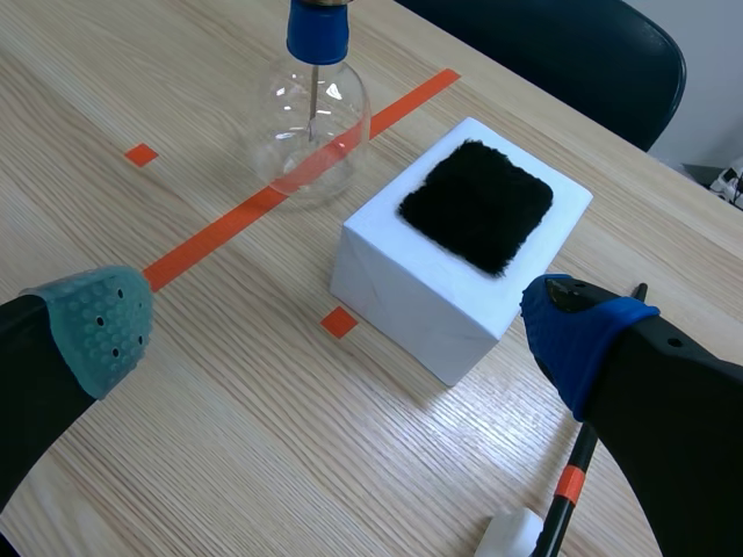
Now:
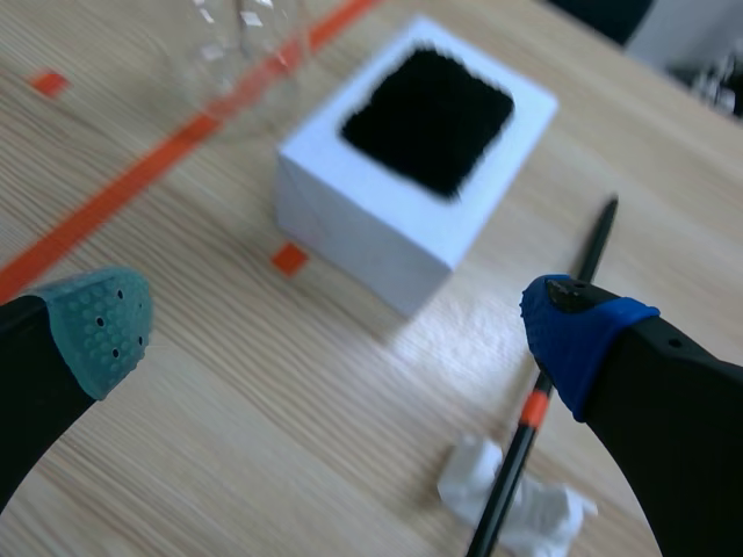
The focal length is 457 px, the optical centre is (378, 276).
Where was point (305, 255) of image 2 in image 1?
[354, 321]
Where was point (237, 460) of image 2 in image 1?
[278, 513]
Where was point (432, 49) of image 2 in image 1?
[479, 140]
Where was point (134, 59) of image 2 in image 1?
[213, 139]
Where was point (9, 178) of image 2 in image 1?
[99, 233]
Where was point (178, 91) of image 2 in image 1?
[249, 167]
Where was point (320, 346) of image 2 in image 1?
[363, 406]
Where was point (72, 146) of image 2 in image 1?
[154, 209]
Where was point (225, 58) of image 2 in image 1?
[293, 141]
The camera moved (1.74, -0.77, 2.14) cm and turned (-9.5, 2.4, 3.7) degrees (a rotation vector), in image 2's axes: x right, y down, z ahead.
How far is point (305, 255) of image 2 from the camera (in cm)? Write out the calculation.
In image 1: (354, 321)
Lens distortion: small
Without the rotation = (354, 321) rotated by (9.5, -2.4, -3.7) degrees = (335, 247)
Shift in x = 335 - 305 = 30 px
Pixels from centre = 335 - 378 = -43 px
Depth = (focal length * move right - pixels from centre * move ahead) / shift = (457 * 1.74 - (-43) * 2.14) / 30 = (795.18 - (-92.02)) / 30 = 887.2 / 30 = 29.6 cm
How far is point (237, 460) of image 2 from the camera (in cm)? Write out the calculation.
In image 1: (278, 513)
Lens distortion: small
Without the rotation = (278, 513) rotated by (9.5, -2.4, -3.7) degrees = (278, 431)
Shift in x = 278 - 237 = 41 px
Pixels from centre = 278 - 378 = -100 px
Depth = (focal length * move right - pixels from centre * move ahead) / shift = (457 * 1.74 - (-100) * 2.14) / 41 = (795.18 - (-214)) / 41 = 1009.18 / 41 = 24.6 cm
